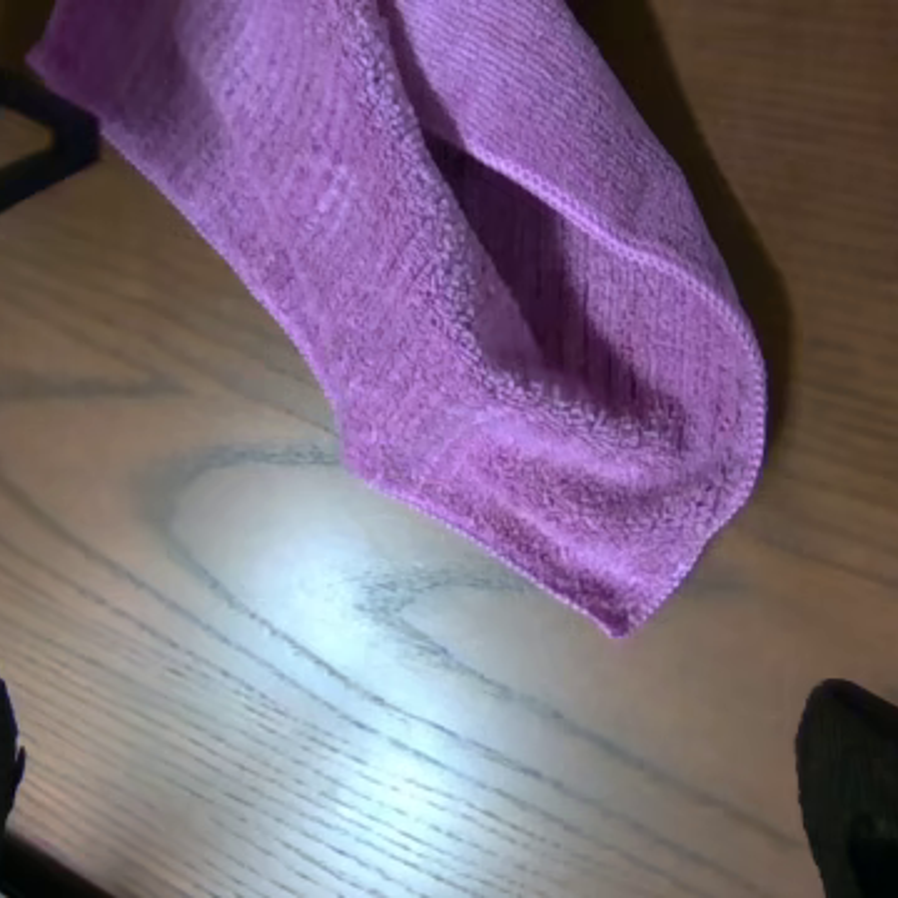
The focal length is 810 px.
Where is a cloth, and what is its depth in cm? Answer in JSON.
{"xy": [412, 163], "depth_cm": 20.5}
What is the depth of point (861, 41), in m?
0.211
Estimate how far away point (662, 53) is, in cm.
22.7
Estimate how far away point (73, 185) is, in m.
0.296
